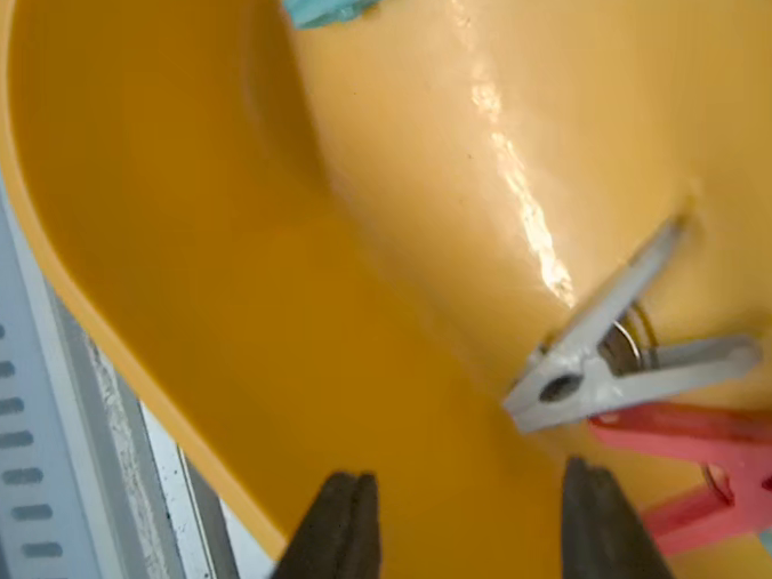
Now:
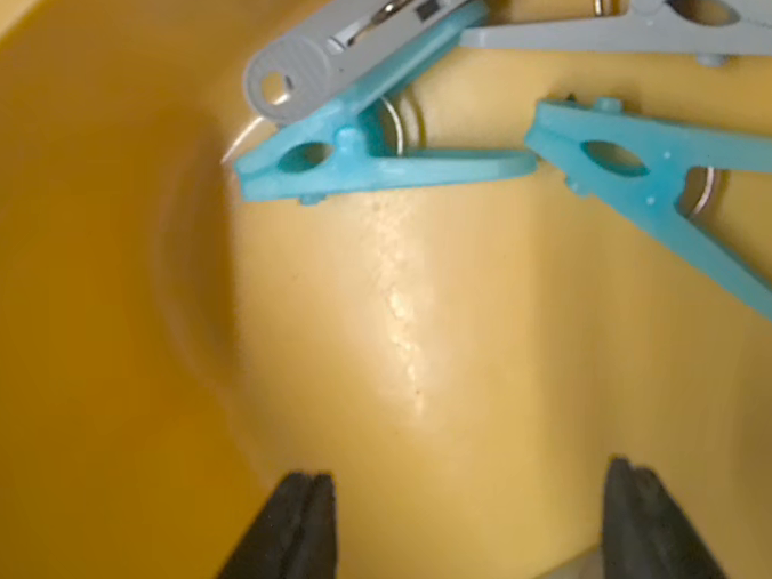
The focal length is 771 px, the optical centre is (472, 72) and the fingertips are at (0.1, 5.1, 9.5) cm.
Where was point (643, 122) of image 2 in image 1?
out of view
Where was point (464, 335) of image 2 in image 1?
[492, 93]
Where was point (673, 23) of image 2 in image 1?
out of view
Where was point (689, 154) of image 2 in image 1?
out of view
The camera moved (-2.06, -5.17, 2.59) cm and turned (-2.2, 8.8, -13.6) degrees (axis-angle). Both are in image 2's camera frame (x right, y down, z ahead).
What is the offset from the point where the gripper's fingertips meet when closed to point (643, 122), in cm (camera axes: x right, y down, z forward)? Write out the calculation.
Match in image 1: out of view, so can't triangulate
Depth ≈ 12.9 cm
Right of the camera = (x − centre x) × depth ÷ focal length = (643 − 472) × 12.9 ÷ 771 = 2.9 cm
Down from the camera = (y − centre y) × depth ÷ focal length = (122 − 72) × 12.9 ÷ 771 = 0.8 cm
Offset = (right, down, depth) − fingertips = (2.9, 0.8, 12.9) − (0.1, 5.1, 9.5) = (2.8, -4.3, 3.4) cm
Between the fingers? no
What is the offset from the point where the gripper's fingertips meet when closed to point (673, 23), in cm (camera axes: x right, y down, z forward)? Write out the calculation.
Match in image 1: out of view, so can't triangulate
Depth ≈ 12.7 cm
Right of the camera = (x − centre x) × depth ÷ focal length = (673 − 472) × 12.7 ÷ 771 = 3.3 cm
Down from the camera = (y − centre y) × depth ÷ focal length = (23 − 72) × 12.7 ÷ 771 = -0.8 cm
Offset = (right, down, depth) − fingertips = (3.3, -0.8, 12.7) − (0.1, 5.1, 9.5) = (3.2, -5.9, 3.2) cm
Between the fingers? no
